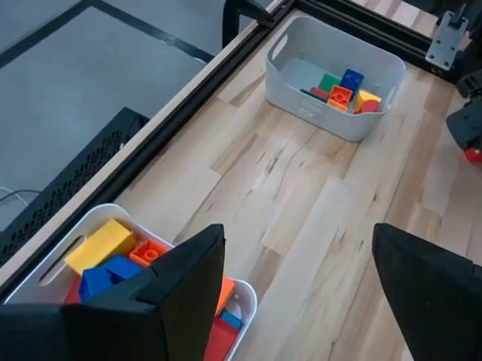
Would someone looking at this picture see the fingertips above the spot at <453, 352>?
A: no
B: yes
B
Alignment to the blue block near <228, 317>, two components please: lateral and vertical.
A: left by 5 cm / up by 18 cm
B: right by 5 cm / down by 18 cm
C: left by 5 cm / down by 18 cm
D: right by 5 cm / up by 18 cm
C
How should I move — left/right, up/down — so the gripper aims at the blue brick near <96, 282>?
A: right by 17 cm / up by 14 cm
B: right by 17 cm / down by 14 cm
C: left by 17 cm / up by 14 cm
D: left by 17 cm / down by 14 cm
D
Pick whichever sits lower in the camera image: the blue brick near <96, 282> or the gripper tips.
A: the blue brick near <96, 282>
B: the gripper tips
A
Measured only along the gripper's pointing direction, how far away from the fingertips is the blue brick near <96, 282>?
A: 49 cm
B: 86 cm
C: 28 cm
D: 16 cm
D
